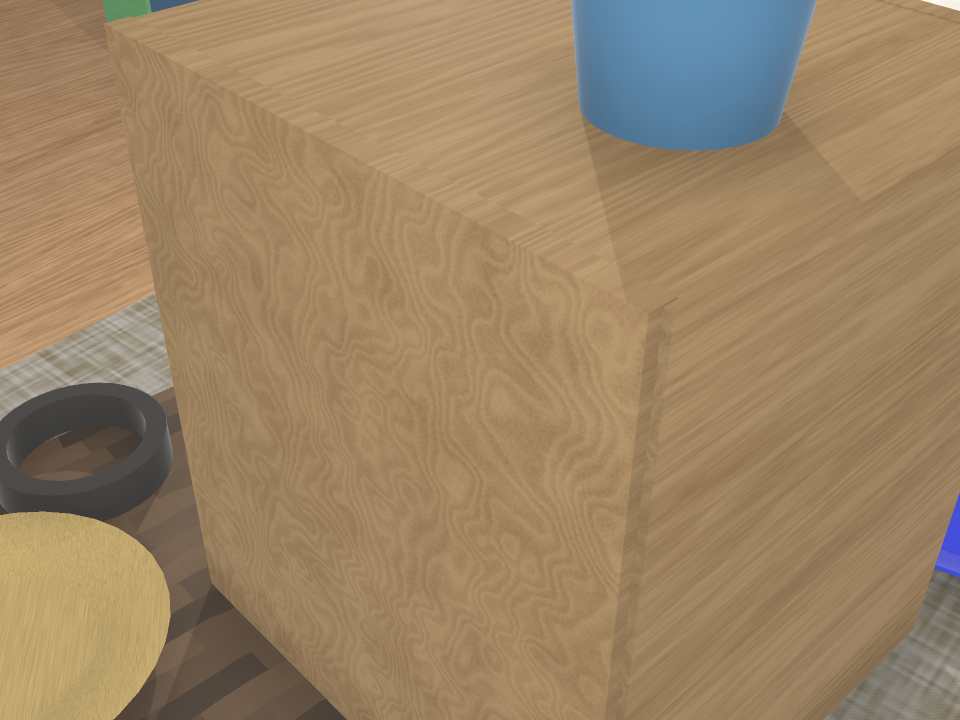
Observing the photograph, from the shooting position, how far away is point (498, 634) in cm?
38.6

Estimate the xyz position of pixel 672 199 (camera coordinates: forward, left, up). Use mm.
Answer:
(315, -53, 44)

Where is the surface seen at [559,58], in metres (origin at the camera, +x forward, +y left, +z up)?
(0.397, -0.027, 0.104)

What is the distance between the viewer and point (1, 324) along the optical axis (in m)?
1.913

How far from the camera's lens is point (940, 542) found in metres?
0.534

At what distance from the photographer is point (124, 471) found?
2.061ft

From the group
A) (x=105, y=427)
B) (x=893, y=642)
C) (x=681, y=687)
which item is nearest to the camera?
(x=681, y=687)

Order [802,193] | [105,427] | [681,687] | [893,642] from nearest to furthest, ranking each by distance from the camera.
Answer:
[802,193]
[681,687]
[893,642]
[105,427]

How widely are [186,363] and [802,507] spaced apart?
263mm

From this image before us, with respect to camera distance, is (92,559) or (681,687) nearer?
(681,687)

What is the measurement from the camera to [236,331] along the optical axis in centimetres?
44.4

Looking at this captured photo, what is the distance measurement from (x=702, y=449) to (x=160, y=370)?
508mm

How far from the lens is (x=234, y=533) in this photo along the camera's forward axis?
21.20 inches

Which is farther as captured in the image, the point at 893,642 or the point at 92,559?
the point at 92,559

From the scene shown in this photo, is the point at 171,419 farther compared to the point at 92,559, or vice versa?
the point at 171,419

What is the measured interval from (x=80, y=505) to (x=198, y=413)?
0.499 feet

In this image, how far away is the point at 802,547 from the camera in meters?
0.404

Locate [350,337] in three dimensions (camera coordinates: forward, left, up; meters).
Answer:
(0.379, 0.043, 0.007)

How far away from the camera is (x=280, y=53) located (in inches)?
15.72

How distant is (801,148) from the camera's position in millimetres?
341

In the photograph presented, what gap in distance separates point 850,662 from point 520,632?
0.214 m

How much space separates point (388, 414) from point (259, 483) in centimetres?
13.1

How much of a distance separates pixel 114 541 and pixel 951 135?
0.448 metres
